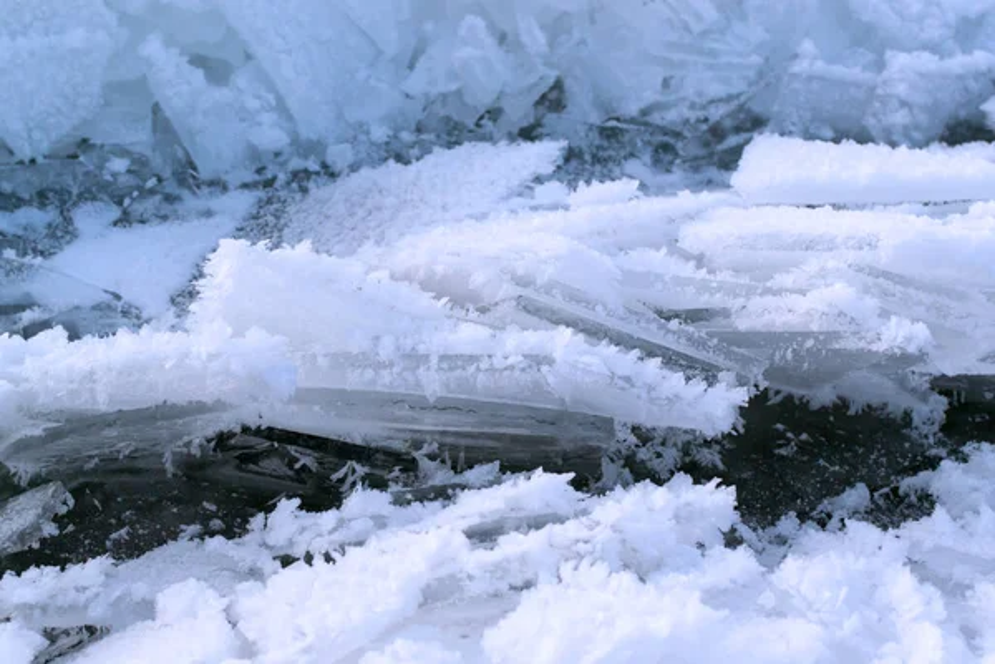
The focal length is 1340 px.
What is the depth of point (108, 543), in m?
0.997
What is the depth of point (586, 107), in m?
1.542
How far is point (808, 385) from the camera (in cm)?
112.3
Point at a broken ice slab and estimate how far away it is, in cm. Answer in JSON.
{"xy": [539, 384], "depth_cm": 104.2}
